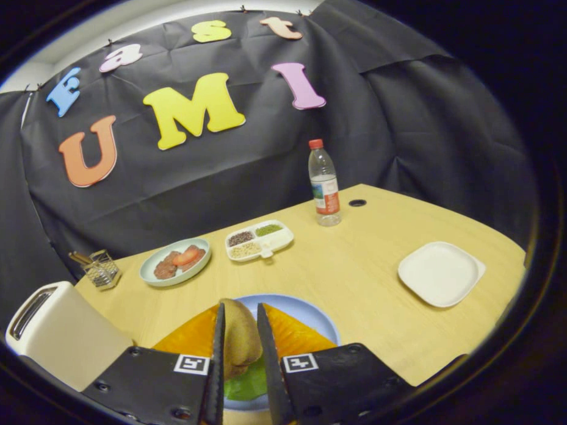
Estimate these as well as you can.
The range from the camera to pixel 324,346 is 77 mm.
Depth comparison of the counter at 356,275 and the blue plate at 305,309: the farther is the counter.
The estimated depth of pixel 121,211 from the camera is 578 mm.
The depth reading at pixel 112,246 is 577 mm.
